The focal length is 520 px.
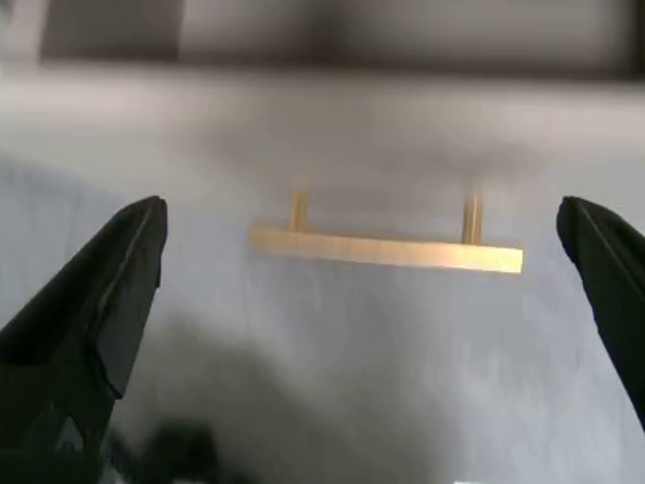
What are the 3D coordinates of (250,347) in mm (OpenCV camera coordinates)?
(-97, 144, 715)

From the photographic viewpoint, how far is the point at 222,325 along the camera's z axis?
0.73m

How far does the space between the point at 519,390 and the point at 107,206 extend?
0.63 meters

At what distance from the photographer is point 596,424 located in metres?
0.62

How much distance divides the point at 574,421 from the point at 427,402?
0.574 ft

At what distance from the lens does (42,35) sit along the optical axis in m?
0.26

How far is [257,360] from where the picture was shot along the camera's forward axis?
2.333ft

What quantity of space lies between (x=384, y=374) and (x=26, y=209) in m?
0.59

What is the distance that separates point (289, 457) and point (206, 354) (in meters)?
0.18

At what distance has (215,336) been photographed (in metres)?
0.73

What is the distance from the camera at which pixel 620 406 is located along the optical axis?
2.047 feet

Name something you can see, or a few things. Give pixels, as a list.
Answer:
- drawer handle (387,250)

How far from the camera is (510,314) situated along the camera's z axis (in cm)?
65.9

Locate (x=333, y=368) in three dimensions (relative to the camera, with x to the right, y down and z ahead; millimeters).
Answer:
(15, 166, 690)

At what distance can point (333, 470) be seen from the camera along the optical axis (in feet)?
2.24
